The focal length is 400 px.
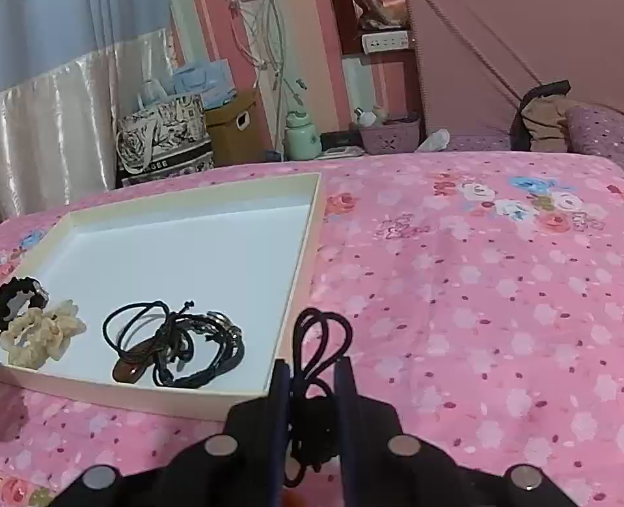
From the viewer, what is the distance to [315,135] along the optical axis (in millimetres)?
1286

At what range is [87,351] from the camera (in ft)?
0.909

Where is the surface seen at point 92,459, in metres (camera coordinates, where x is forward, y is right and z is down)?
(0.197, -0.136, 0.126)

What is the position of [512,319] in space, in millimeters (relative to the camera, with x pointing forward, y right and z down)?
(221, 123, 40)

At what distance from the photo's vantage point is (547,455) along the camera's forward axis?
15.1 cm

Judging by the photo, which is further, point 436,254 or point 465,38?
point 465,38

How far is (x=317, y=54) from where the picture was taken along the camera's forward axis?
1171 millimetres

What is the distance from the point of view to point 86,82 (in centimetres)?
73.5

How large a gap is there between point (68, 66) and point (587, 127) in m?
1.198

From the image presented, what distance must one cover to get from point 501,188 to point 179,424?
32.9 cm

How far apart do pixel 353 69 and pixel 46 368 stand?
1.196m

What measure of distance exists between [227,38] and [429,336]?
126.6 cm

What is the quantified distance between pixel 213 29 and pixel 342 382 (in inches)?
53.39

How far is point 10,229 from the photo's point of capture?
0.541 metres

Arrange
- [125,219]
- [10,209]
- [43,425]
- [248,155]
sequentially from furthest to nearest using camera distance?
[248,155], [10,209], [125,219], [43,425]

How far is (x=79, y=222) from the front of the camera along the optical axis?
1.450 feet

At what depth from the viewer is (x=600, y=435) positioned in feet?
0.487

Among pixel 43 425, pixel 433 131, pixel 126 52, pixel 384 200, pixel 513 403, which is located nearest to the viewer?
pixel 513 403

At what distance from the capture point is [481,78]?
3.328 feet

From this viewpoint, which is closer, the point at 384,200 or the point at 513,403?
the point at 513,403

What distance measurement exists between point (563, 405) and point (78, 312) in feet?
1.246

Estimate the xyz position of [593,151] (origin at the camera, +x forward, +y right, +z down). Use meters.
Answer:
(0.702, 0.619, -0.229)

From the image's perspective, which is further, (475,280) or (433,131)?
(433,131)
